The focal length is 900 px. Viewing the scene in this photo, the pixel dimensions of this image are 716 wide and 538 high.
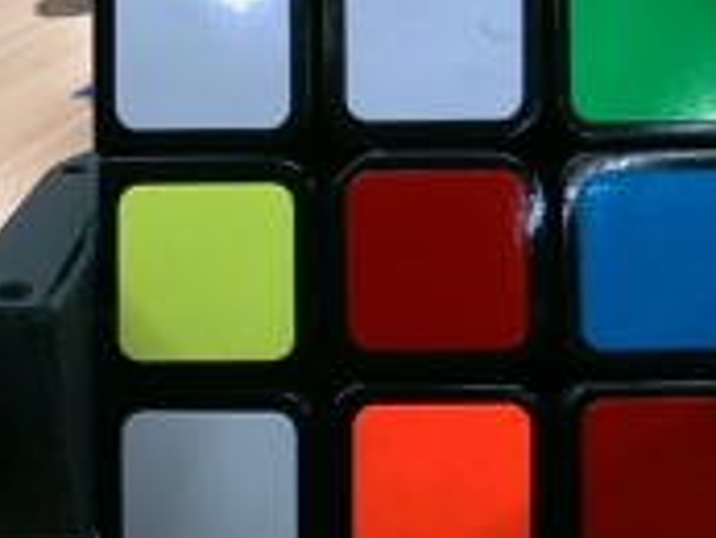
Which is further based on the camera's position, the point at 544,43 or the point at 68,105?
the point at 68,105

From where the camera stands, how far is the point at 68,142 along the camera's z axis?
356mm

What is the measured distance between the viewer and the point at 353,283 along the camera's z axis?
0.083m

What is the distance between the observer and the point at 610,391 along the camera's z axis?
8.3 centimetres

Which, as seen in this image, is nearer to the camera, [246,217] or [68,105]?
[246,217]

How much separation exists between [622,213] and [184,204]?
40 mm

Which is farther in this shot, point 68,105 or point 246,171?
point 68,105

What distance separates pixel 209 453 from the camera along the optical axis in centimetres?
8.3

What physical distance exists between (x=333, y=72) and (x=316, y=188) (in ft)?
0.035

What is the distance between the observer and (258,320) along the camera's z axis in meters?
0.083

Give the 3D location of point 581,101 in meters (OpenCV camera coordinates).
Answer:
(0.020, -0.015, 0.082)

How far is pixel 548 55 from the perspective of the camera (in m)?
0.082

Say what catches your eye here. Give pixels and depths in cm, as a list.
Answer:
- cube [436,258]: 8.2 cm

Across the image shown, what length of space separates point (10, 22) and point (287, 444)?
444 mm

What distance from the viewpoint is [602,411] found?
83 millimetres

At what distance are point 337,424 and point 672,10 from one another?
4.8 centimetres

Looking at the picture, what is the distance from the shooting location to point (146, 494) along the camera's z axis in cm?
8.4

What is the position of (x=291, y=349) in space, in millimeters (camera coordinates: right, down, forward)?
(-6, 7, 83)
